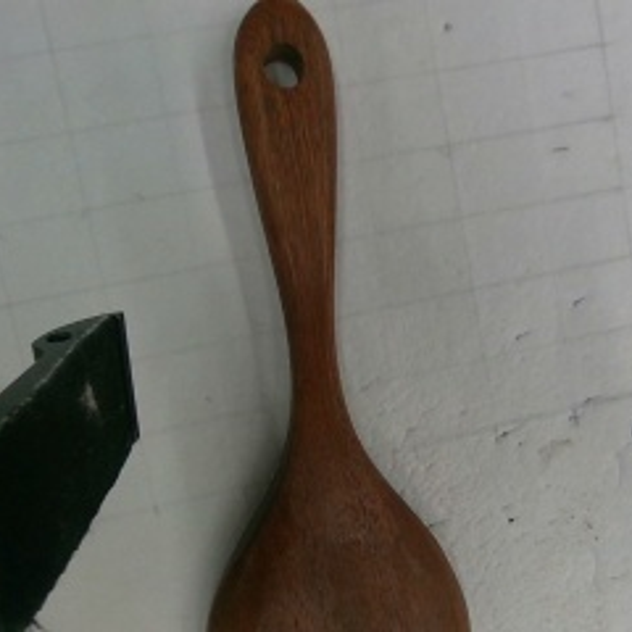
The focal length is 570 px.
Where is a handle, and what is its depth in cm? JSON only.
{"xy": [283, 64], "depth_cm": 14.2}
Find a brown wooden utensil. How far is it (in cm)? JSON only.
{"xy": [338, 567], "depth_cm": 14.6}
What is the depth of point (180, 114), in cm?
14.4
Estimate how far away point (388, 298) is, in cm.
15.5
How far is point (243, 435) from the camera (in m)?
0.15
